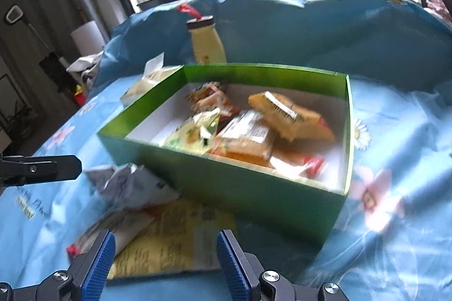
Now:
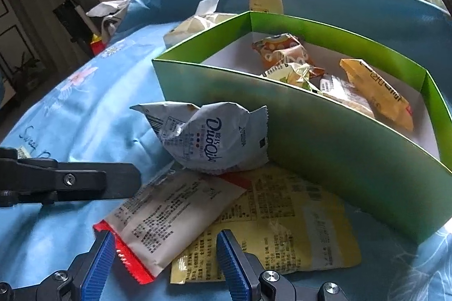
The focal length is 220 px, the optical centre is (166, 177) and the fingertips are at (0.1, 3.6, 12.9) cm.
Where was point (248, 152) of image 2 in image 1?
[162, 193]
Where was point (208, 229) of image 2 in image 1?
[129, 244]
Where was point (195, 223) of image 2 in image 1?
[121, 240]
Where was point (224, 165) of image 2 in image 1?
[145, 203]
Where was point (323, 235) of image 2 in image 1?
[207, 246]
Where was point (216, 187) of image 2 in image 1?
[135, 218]
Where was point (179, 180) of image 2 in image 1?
[115, 215]
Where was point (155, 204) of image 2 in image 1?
[99, 231]
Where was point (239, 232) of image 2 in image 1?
[146, 246]
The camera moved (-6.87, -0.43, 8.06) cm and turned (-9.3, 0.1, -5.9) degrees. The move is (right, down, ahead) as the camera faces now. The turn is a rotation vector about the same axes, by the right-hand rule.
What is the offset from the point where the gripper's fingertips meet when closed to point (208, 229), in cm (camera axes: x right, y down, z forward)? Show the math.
Same point in image 1: (129, 244)
Lens distortion: small
Corrected for the turn = (129, 244) rotated by (9.3, -0.1, 5.9) degrees = (125, 203)
Shift in x = 125 − 208 = -83 px
Pixels from centre = 125 − 166 = -41 px
Depth = (focal length × move right − pixels from centre × move ahead) / shift = (220 × (-6.87) − (-41) × 8.06) / (-83) = (-1511.4 − (-330.46)) / (-83) = -1180.94 / (-83) = 14.2 cm
Right of the camera ≈ 2.8 cm
Down from the camera ≈ 3.5 cm
From the fingertips = (right, down, depth) − fingertips = (2.8, 3.5, 14.2) − (0.1, 3.6, 12.9) = (2.7, -0.1, 1.3) cm
Would the fingertips close on that exact spot? maybe
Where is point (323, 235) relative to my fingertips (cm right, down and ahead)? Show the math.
Same point in image 1: (207, 246)
Lens distortion: too large to triangulate
Depth ≈ 11.0 cm
Right of the camera ≈ 10.0 cm
Down from the camera ≈ 3.7 cm
From the fingertips = (right, down, depth) − fingertips = (10.0, 3.7, 11.0) − (0.1, 3.6, 12.9) = (9.9, 0.1, -1.9) cm
Would the fingertips close on that exact spot? no
